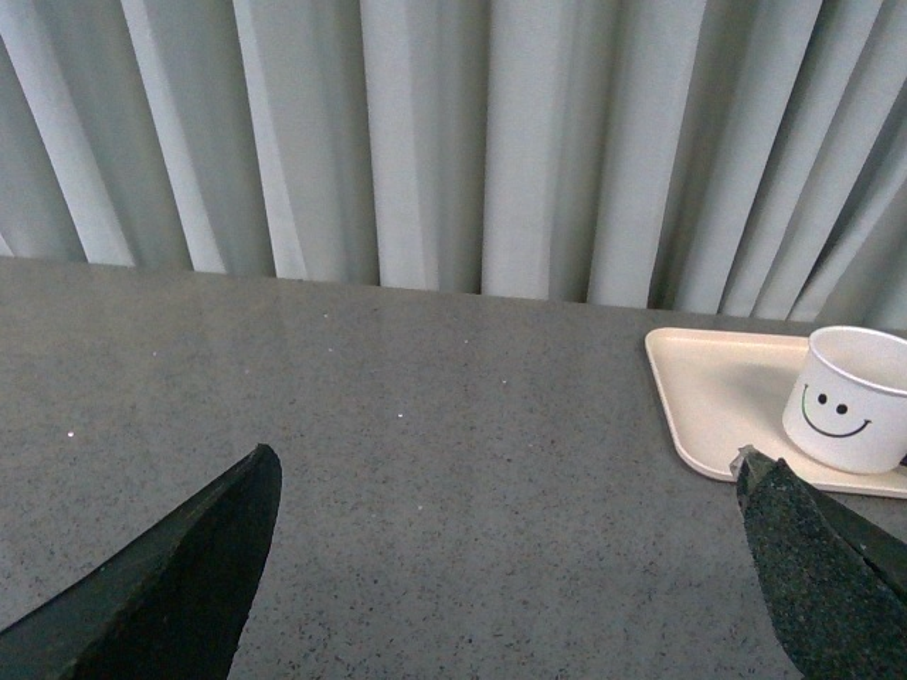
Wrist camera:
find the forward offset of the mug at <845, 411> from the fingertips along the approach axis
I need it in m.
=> 0.26 m or so.
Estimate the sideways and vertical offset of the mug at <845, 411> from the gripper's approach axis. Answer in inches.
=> Move the gripper 11 in to the right and 7 in down.
